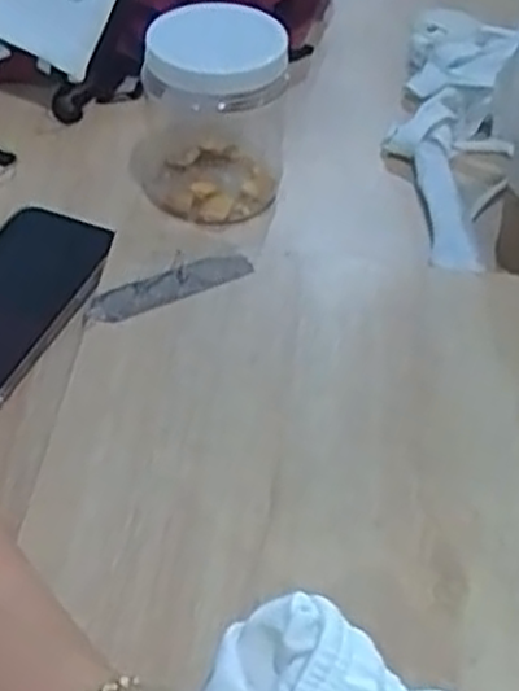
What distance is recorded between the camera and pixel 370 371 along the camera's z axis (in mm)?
529

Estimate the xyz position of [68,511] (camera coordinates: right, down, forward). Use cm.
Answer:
(-8.9, 7.6, 46.0)

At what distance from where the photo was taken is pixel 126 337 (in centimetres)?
52.6

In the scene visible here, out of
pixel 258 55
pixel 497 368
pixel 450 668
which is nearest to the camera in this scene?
pixel 450 668

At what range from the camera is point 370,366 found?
0.533 m

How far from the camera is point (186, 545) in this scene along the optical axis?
457mm

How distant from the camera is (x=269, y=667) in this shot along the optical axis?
0.367 meters

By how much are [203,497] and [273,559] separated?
1.69 inches

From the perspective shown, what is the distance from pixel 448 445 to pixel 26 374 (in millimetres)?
237

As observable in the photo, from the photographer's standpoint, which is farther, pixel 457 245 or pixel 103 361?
pixel 457 245

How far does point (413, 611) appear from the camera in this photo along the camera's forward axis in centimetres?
43.9

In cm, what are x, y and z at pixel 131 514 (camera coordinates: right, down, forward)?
(-5.9, 7.7, 46.1)

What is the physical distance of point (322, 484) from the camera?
47.4 cm

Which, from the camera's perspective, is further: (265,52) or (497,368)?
(265,52)

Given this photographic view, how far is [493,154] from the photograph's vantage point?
743 millimetres

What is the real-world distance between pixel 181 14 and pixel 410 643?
0.408 m

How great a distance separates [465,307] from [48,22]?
36.1 cm

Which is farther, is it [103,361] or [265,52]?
[265,52]

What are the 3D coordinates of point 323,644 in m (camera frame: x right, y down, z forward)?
(0.022, 0.103, 0.356)

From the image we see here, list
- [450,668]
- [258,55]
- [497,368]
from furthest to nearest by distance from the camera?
1. [258,55]
2. [497,368]
3. [450,668]

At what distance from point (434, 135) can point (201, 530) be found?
39.6cm

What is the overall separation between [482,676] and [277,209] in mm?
353

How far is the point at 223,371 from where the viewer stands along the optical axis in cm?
51.7
